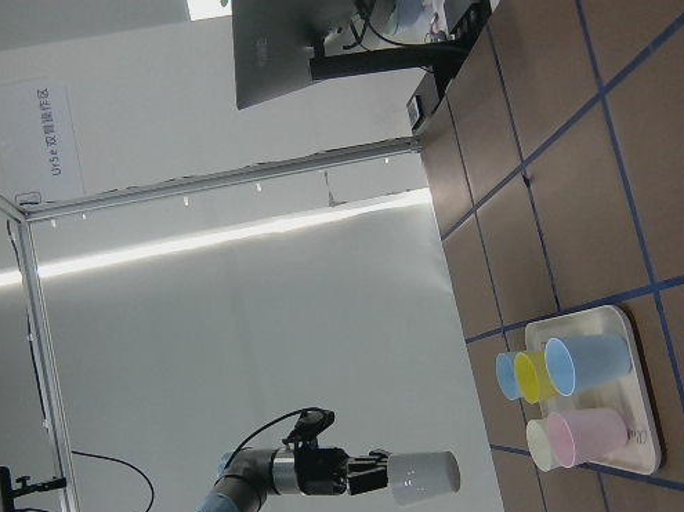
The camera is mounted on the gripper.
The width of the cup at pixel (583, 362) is 6.7 cm.
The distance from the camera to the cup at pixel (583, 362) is 80.6 cm.
